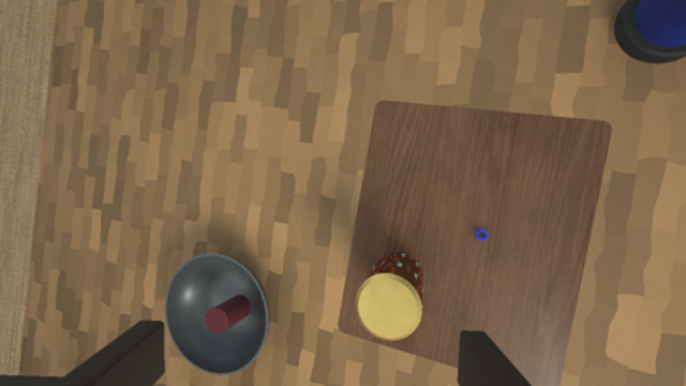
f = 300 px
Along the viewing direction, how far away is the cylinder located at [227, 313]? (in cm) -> 41.8
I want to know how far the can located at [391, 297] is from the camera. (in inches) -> 11.6
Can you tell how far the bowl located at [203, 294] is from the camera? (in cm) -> 48.8
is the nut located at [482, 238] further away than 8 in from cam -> Yes.
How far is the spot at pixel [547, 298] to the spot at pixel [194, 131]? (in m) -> 0.562
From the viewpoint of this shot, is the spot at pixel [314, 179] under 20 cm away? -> No.
